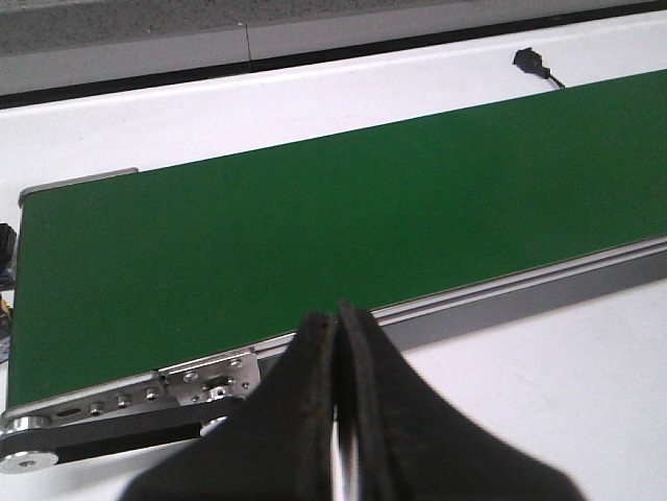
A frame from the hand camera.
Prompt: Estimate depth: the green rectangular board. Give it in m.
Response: 0.309 m

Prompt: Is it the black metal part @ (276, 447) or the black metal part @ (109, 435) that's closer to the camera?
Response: the black metal part @ (276, 447)

